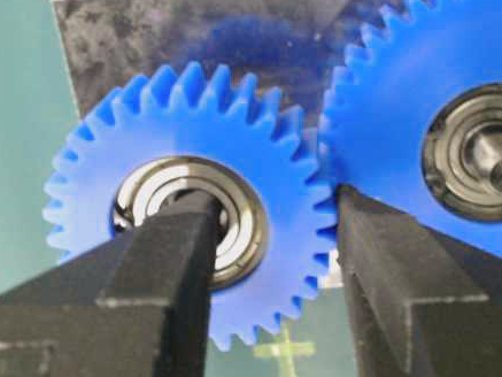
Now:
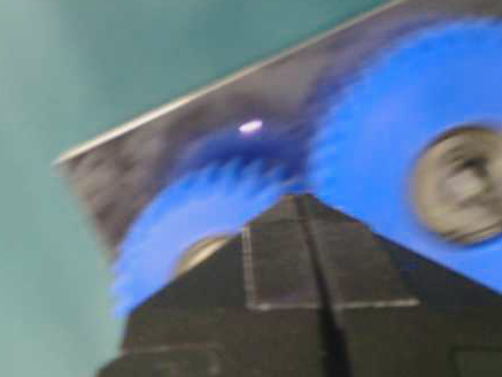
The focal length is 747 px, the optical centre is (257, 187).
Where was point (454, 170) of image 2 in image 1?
[481, 132]
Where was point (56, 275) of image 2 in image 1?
[18, 126]
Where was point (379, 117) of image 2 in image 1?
[419, 52]
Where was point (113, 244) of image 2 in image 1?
[84, 111]
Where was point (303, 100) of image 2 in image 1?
[336, 13]
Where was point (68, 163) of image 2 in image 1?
[62, 8]
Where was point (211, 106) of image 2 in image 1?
out of view
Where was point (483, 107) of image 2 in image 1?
out of view
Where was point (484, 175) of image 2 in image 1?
out of view
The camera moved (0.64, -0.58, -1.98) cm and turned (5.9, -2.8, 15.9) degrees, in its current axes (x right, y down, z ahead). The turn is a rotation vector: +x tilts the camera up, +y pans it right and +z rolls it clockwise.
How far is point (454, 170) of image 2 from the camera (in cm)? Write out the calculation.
In image 1: (481, 132)
Lens distortion: small
With the camera's turn undone = (481, 132) rotated by (-5.9, 2.8, -15.9) degrees = (506, 143)
Shift in x = 506 - 454 = 52 px
Pixels from centre = 506 - 257 = 249 px
Depth = (focal length * move right - pixels from centre * move ahead) / shift = (747 * 0.64 - 249 * (-1.98)) / 52 = (478.08 - (-493.02)) / 52 = 971.1 / 52 = 18.7 cm
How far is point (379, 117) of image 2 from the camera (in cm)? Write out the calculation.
In image 1: (419, 52)
Lens distortion: small
With the camera's turn undone = (419, 52) rotated by (-5.9, 2.8, -15.9) degrees = (422, 85)
Shift in x = 422 - 379 = 43 px
Pixels from centre = 422 - 257 = 165 px
Depth = (focal length * move right - pixels from centre * move ahead) / shift = (747 * 0.64 - 165 * (-1.98)) / 43 = (478.08 - (-326.7)) / 43 = 804.78 / 43 = 18.7 cm
